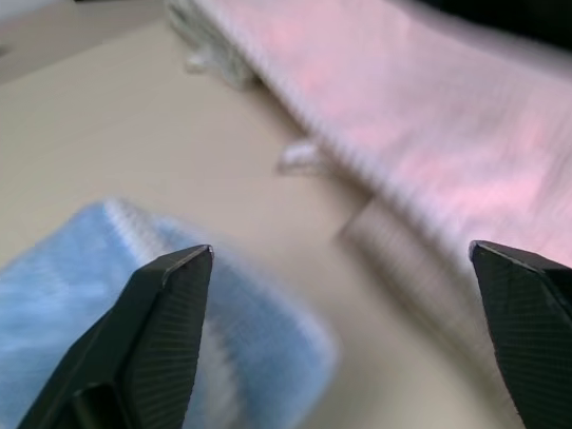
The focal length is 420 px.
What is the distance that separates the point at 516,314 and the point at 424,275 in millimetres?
86

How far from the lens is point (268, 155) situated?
283 mm

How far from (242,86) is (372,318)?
241 millimetres

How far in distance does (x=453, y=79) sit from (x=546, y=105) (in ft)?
0.198

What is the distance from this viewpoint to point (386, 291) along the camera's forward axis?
0.193 meters

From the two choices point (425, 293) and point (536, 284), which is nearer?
point (536, 284)

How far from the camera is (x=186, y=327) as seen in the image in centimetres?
8.2

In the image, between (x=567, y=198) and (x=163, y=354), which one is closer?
(x=163, y=354)

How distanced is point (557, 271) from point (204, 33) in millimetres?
336

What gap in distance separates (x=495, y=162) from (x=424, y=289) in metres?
0.064

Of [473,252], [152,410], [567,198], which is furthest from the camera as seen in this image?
[567,198]

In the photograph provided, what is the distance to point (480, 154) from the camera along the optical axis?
0.184m

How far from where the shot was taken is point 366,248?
0.700 ft

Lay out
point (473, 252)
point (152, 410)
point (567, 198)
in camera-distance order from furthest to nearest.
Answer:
point (567, 198) → point (473, 252) → point (152, 410)

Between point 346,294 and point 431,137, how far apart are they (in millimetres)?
89

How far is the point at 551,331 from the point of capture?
68 millimetres

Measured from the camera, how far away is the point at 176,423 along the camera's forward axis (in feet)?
0.244

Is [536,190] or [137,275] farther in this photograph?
[536,190]

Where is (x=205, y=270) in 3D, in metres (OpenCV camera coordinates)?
(-0.019, 0.013, 0.099)

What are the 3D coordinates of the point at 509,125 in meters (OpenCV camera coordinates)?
(0.106, -0.042, 0.193)

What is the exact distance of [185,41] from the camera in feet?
1.276

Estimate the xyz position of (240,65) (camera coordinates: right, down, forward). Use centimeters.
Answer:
(-3.5, -11.5, 32.7)

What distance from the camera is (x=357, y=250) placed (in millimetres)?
213
